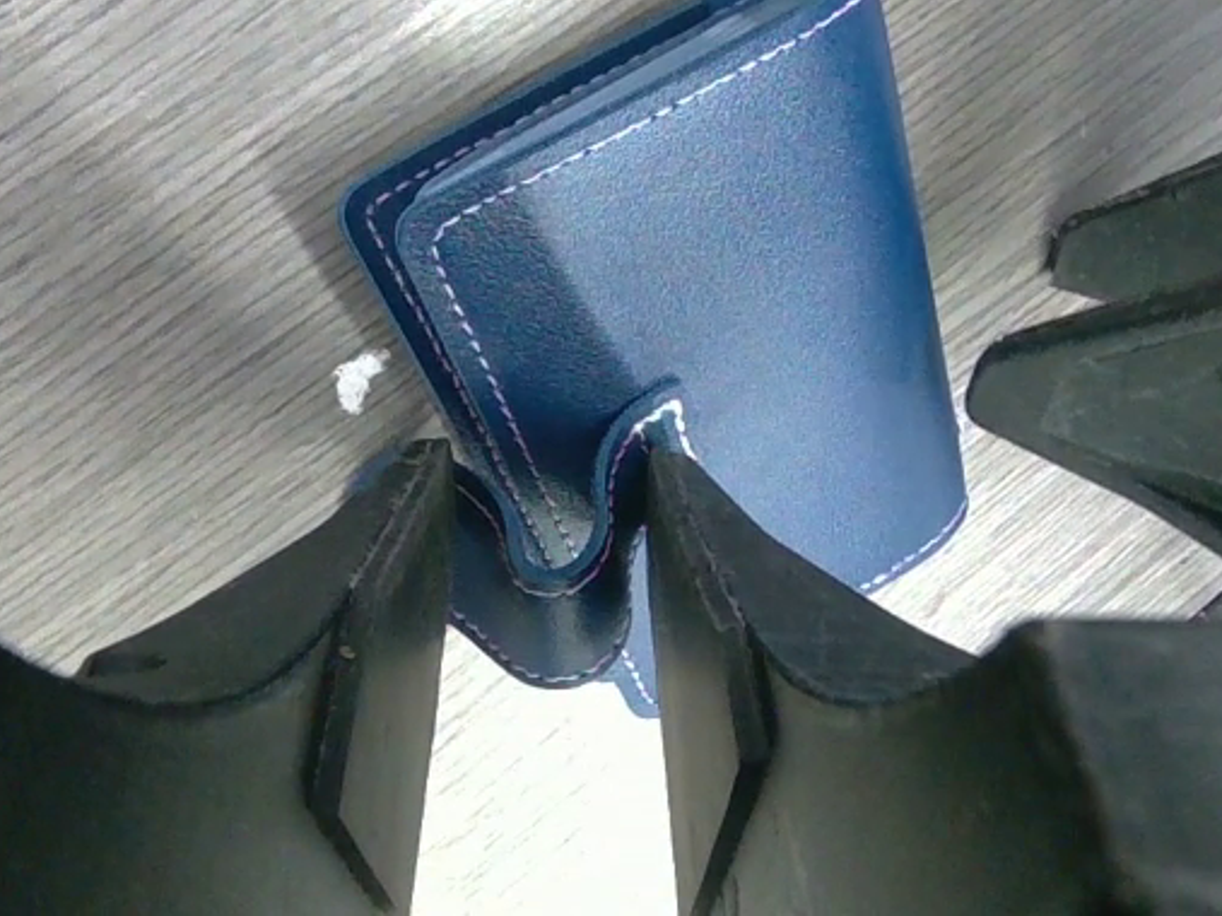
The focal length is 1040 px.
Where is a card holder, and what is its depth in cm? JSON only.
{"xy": [642, 247], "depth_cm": 13.5}
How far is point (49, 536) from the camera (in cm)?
14.0
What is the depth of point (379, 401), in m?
0.152
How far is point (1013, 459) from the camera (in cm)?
21.5
